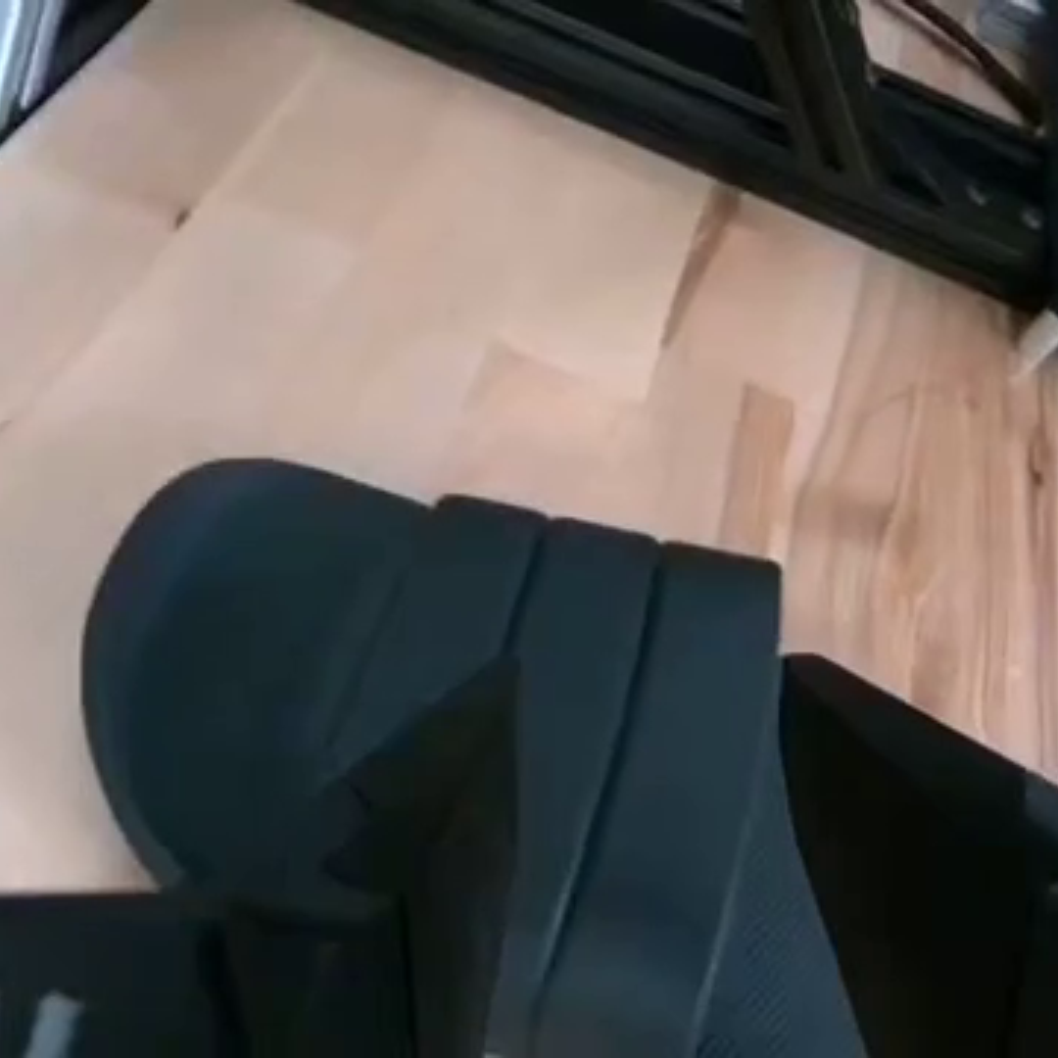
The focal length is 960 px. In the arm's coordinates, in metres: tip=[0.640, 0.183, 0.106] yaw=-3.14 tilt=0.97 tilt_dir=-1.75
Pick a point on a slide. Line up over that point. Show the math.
Slide: at (598, 683)
Going straight down, the gripper lands at: (573, 800)
Offset right in the image ≈ 0.004 m
Offset up in the image ≈ 0.019 m
Image right, in the arm's axes = (cos(yaw), sin(yaw)) = (cos(-3.14), sin(-3.14)) = (-1.000, -0.002)
Image up, in the arm's axes = (-sin(yaw), cos(yaw)) = (0.002, -1.000)
Move = offset right × image right + offset up × image up = 0.004 × (-1.000, -0.002) + 0.019 × (0.002, -1.000) = (-0.004, -0.019) m
New position = tip + move = (0.640, 0.183) + (-0.004, -0.019) = (0.636, 0.164) m
Length of the move = √((-0.004)² + (-0.019)²) = 0.019 m
Already lined up (within 0.02 m)? 0.019 < 0.02, so yes
